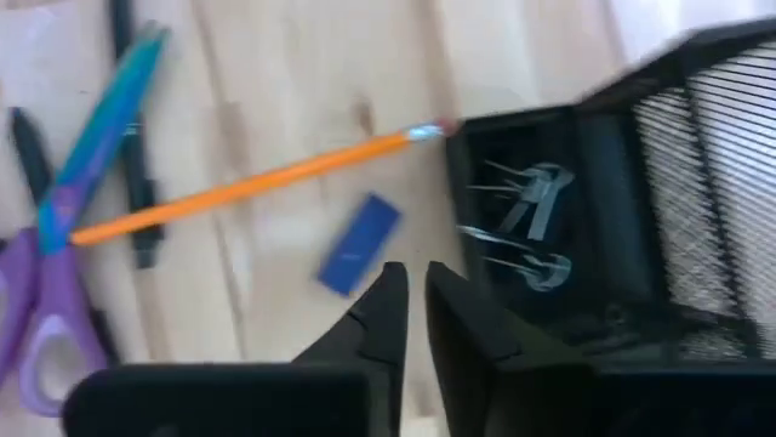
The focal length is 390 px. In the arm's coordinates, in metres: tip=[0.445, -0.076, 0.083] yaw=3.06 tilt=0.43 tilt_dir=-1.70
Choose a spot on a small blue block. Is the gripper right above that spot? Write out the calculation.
Small blue block: at (358, 243)
Spot straight below the gripper: (403, 267)
Offset right in the image ≈ -0.023 m
Offset up in the image ≈ 0.012 m
Image right, in the arm's axes = (cos(yaw), sin(yaw)) = (cos(3.06), sin(3.06)) = (-0.997, 0.082)
Image up, in the arm's axes = (-sin(yaw), cos(yaw)) = (-0.082, -0.997)
Move = offset right × image right + offset up × image up = -0.023 × (-0.997, 0.082) + 0.012 × (-0.082, -0.997) = (0.022, -0.014) m
New position = tip + move = (0.445, -0.076) + (0.022, -0.014) = (0.467, -0.090) m
Distance to move = √(0.022² + (-0.014)²) = 0.026 m
Lined up (within 0.02 m)? 0.026 ≥ 0.02, so no
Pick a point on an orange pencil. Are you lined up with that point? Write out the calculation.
Orange pencil: at (243, 188)
Spot straight below the gripper: (403, 267)
Offset right in the image ≈ -0.080 m
Offset up in the image ≈ 0.039 m
Image right, in the arm's axes = (cos(yaw), sin(yaw)) = (cos(3.06), sin(3.06)) = (-0.997, 0.082)
Image up, in the arm's axes = (-sin(yaw), cos(yaw)) = (-0.082, -0.997)
Move = offset right × image right + offset up × image up = -0.080 × (-0.997, 0.082) + 0.039 × (-0.082, -0.997) = (0.077, -0.045) m
New position = tip + move = (0.445, -0.076) + (0.077, -0.045) = (0.522, -0.121) m
Distance to move = √(0.077² + (-0.045)²) = 0.089 m
Lined up (within 0.02 m)? 0.089 ≥ 0.02, so no
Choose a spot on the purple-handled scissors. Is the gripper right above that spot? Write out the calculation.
Purple-handled scissors: at (61, 243)
Spot straight below the gripper: (403, 267)
Offset right in the image ≈ -0.157 m
Offset up in the image ≈ 0.011 m
Image right, in the arm's axes = (cos(yaw), sin(yaw)) = (cos(3.06), sin(3.06)) = (-0.997, 0.082)
Image up, in the arm's axes = (-sin(yaw), cos(yaw)) = (-0.082, -0.997)
Move = offset right × image right + offset up × image up = -0.157 × (-0.997, 0.082) + 0.011 × (-0.082, -0.997) = (0.156, -0.024) m
New position = tip + move = (0.445, -0.076) + (0.156, -0.024) = (0.601, -0.100) m
Distance to move = √(0.156² + (-0.024)²) = 0.158 m
Lined up (within 0.02 m)? 0.158 ≥ 0.02, so no
